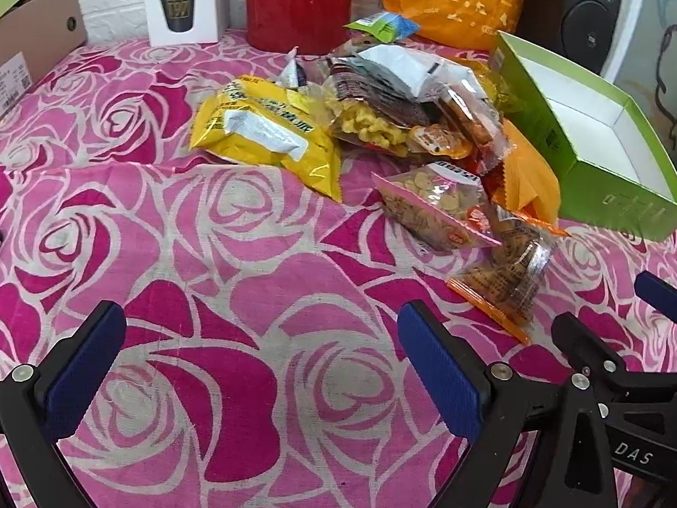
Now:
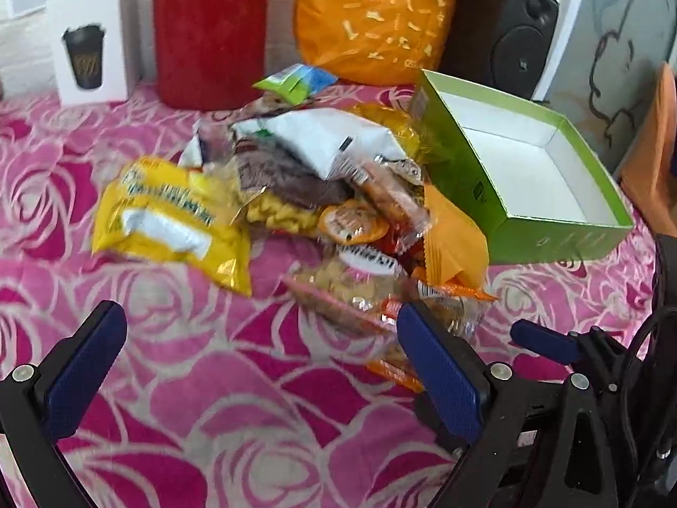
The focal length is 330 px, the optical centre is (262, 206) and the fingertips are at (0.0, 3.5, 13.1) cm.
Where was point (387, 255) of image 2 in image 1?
[470, 172]
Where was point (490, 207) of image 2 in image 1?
[561, 152]
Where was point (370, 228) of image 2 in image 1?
[456, 146]
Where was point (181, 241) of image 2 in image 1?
[279, 142]
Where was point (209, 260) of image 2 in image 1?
[304, 162]
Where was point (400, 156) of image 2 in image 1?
[481, 94]
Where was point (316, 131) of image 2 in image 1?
[405, 60]
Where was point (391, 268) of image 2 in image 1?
[475, 182]
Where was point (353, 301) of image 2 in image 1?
[442, 206]
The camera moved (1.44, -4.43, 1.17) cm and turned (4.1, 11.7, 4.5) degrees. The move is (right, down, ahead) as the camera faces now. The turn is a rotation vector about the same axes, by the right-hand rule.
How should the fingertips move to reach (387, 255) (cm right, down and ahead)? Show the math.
Same point in image 1: (470, 172)
Lens distortion: too large to triangulate
Estimated depth ≈ 18.7 cm
Right of the camera ≈ 7.5 cm
Down from the camera ≈ 2.9 cm
From the fingertips = (right, down, depth) - fingertips = (7.5, 2.9, 18.7) - (0.0, 3.5, 13.1) = (7.5, -0.6, 5.6) cm
Between the fingers? no
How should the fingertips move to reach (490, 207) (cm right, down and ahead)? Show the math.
Same point in image 1: (561, 152)
Lens distortion: too large to triangulate
Estimated depth ≈ 20.5 cm
Right of the camera ≈ 17.1 cm
Down from the camera ≈ 0.0 cm
From the fingertips = (right, down, depth) - fingertips = (17.1, 0.0, 20.5) - (0.0, 3.5, 13.1) = (17.1, -3.5, 7.4) cm
Between the fingers? no
